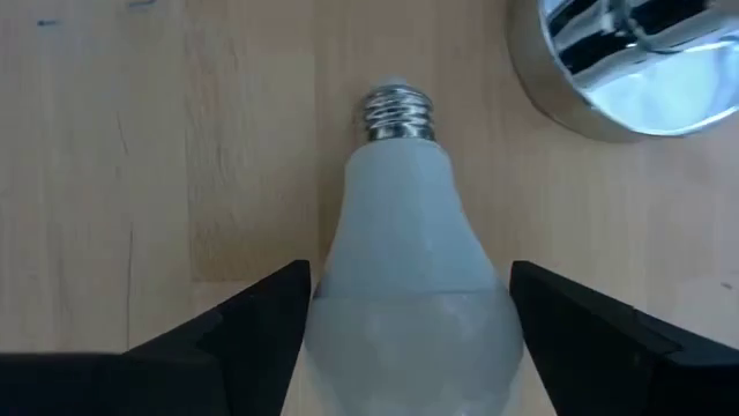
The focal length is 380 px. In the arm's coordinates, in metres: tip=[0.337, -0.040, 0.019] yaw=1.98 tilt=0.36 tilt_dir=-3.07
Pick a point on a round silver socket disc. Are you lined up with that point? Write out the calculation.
Round silver socket disc: pixel (629, 69)
Spot straight below the gripper: (409, 272)
Gap right in the image ≈ 0.075 m
Gap up in the image ≈ 0.065 m
Image right, in the arm's axes = (cos(yaw), sin(yaw)) = (cos(1.98), sin(1.98)) = (-0.398, 0.917)
Image up, in the arm's axes = (-sin(yaw), cos(yaw)) = (-0.917, -0.398)
Move = gap right * image right + gap up * image up = 0.075 * (-0.398, 0.917) + 0.065 * (-0.917, -0.398) = (-0.089, 0.043) m
Target = tip + move = (0.337, -0.040) + (-0.089, 0.043) = (0.248, 0.003) m
Length of the move = sqrt((-0.089)^2 + 0.043^2) = 0.099 m
Lined up (within 0.02 m)? 0.099 >= 0.02, so no
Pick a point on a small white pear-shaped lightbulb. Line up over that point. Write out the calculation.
Small white pear-shaped lightbulb: pixel (411, 266)
Spot straight below the gripper: (409, 272)
Gap right in the image ≈ -0.004 m
Gap up in the image ≈ 0.006 m
Image right, in the arm's axes = (cos(yaw), sin(yaw)) = (cos(1.98), sin(1.98)) = (-0.398, 0.917)
Image up, in the arm's axes = (-sin(yaw), cos(yaw)) = (-0.917, -0.398)
Move = gap right * image right + gap up * image up = -0.004 * (-0.398, 0.917) + 0.006 * (-0.917, -0.398) = (-0.004, -0.006) m
Target = tip + move = (0.337, -0.040) + (-0.004, -0.006) = (0.333, -0.046) m
Length of the move = sqrt((-0.004)^2 + (-0.006)^2) = 0.007 m
Lined up before the move (within 0.02 m)? 0.007 < 0.02, so yes
